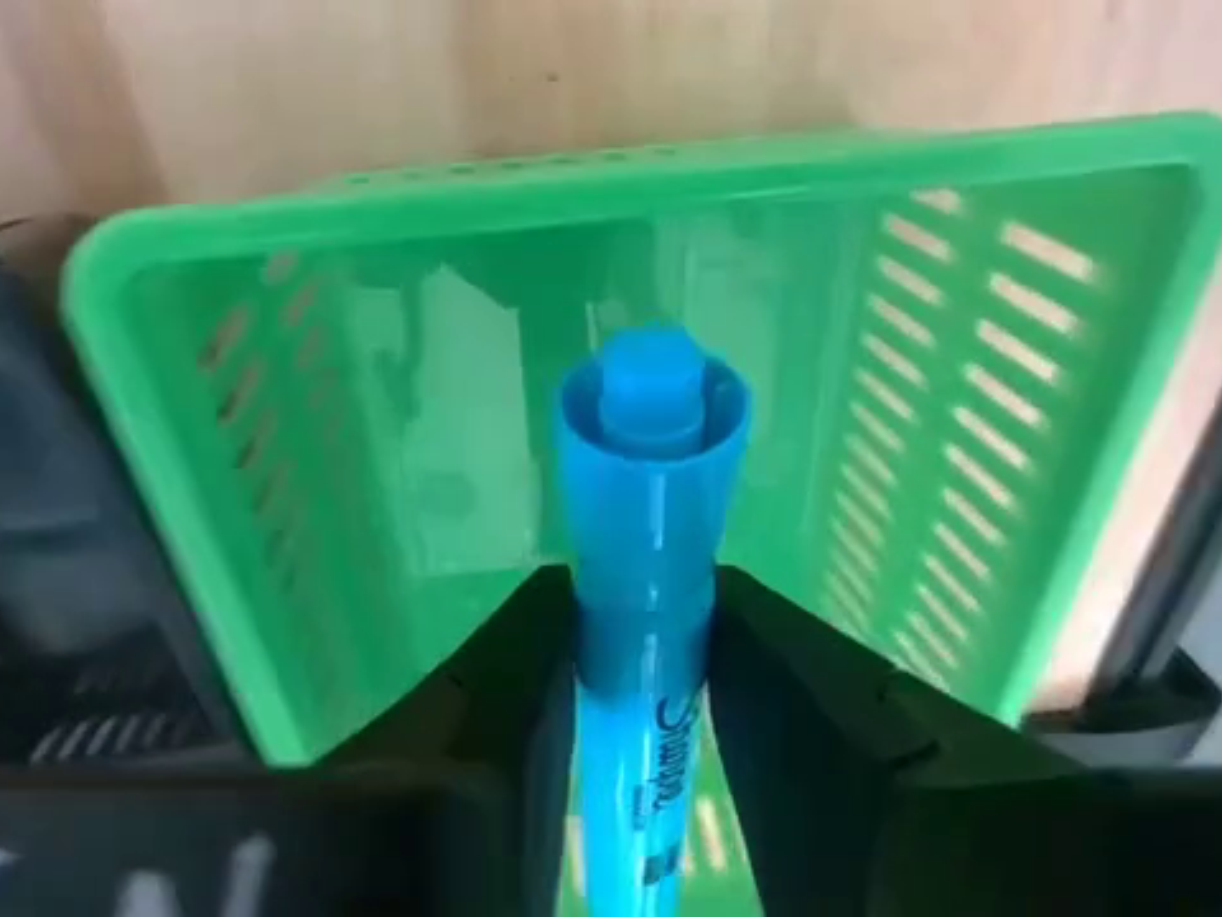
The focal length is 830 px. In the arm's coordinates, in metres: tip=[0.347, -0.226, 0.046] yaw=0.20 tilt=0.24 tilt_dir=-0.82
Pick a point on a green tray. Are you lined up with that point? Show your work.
Green tray: pixel (1022, 332)
Spot straight below the gripper: (645, 609)
Offset right in the image: about 0.050 m
Offset up in the image: about 0.033 m
Image right, in the arm's axes = (cos(yaw), sin(yaw)) = (cos(0.20), sin(0.20)) = (0.980, 0.199)
Image up, in the arm's axes = (-sin(yaw), cos(yaw)) = (-0.199, 0.980)
Move = offset right * image right + offset up * image up = 0.050 * (0.980, 0.199) + 0.033 * (-0.199, 0.980) = (0.042, 0.042) m
New position = tip + move = (0.347, -0.226) + (0.042, 0.042) = (0.389, -0.184) m
Length of the move = sqrt(0.042^2 + 0.042^2) = 0.059 m
Lined up (within 0.02 m)? 0.059 >= 0.02, so no
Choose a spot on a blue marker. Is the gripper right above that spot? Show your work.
Blue marker: pixel (642, 612)
Spot straight below the gripper: (645, 609)
Offset right in the image: about -0.005 m
Offset up in the image: about 0.017 m
Image right, in the arm's axes = (cos(yaw), sin(yaw)) = (cos(0.20), sin(0.20)) = (0.980, 0.199)
Image up, in the arm's axes = (-sin(yaw), cos(yaw)) = (-0.199, 0.980)
Move = offset right * image right + offset up * image up = -0.005 * (0.980, 0.199) + 0.017 * (-0.199, 0.980) = (-0.008, 0.016) m
New position = tip + move = (0.347, -0.226) + (-0.008, 0.016) = (0.339, -0.210) m
Length of the move = sqrt((-0.008)^2 + 0.016^2) = 0.018 m
Lined up (within 0.02 m)? 0.018 < 0.02, so yes
